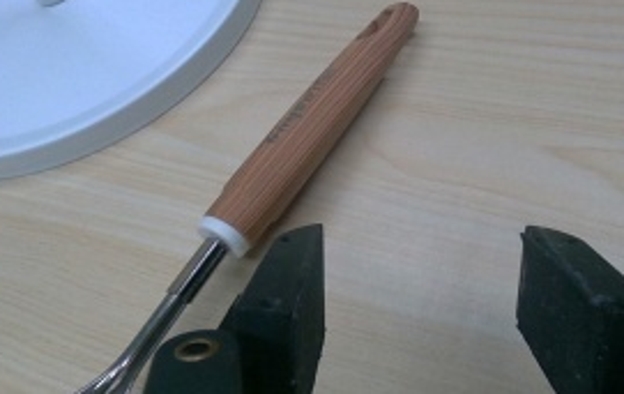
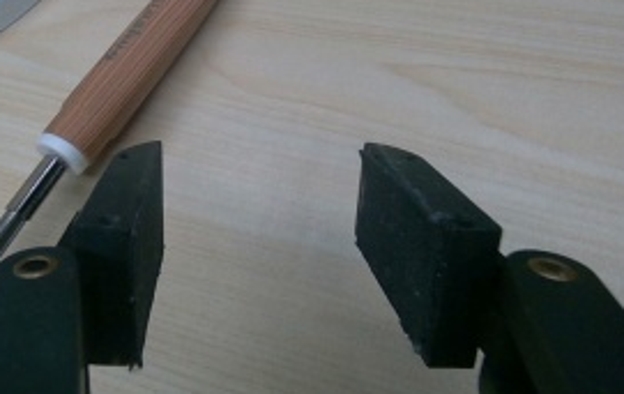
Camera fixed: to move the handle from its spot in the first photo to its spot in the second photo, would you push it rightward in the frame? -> No
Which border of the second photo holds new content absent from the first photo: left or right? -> Right
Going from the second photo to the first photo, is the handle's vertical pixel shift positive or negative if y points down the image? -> Positive
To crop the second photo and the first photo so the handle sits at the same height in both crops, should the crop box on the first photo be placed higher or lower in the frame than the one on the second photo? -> Lower
